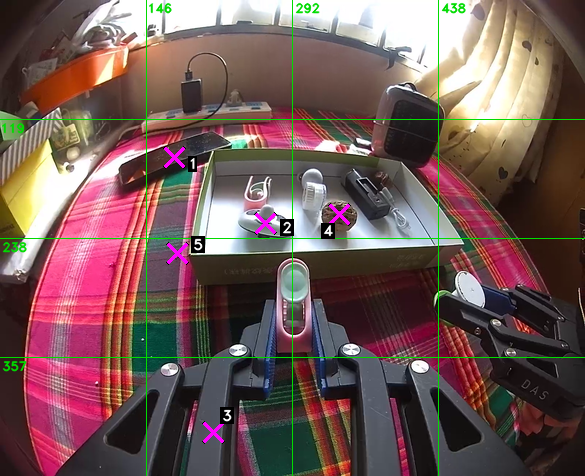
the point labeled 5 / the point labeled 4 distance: 143 mm
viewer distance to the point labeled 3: 41 mm
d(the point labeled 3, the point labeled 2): 146 mm
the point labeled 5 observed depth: 173 mm
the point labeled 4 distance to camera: 190 mm
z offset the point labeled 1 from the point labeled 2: 79 mm
